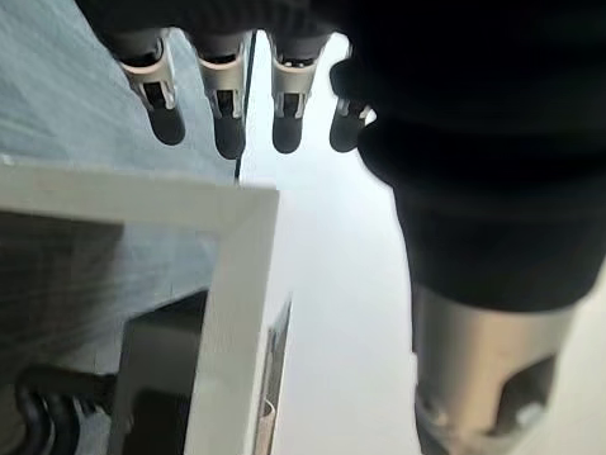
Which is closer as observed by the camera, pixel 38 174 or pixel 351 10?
pixel 351 10

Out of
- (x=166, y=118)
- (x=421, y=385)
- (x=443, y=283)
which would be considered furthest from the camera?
(x=166, y=118)

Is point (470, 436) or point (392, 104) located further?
point (470, 436)

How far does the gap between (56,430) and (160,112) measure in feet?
2.288

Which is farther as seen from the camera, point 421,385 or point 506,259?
point 421,385

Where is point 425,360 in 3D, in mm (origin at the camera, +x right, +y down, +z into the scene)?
(27, 29, 88)

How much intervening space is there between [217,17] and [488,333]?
2.87 inches

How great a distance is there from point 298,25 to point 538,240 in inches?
1.96

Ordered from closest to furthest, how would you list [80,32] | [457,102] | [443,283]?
[457,102], [443,283], [80,32]

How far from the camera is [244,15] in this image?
0.064 m

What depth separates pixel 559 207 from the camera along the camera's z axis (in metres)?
0.055

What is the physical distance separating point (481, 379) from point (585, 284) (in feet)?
0.089

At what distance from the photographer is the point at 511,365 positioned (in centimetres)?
7.6

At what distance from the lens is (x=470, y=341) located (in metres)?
0.076

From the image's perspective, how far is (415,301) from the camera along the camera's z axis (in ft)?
0.269

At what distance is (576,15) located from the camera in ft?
0.143

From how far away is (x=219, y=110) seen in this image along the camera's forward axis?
0.137 m

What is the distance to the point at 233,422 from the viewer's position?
0.354 metres

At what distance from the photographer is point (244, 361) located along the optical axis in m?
0.355

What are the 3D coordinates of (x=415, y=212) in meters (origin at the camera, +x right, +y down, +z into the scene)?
(0.019, -0.003, 0.067)

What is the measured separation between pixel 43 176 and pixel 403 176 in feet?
1.335

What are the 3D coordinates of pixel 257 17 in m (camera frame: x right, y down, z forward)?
(-0.007, -0.034, 0.064)

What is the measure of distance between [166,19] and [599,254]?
0.081m
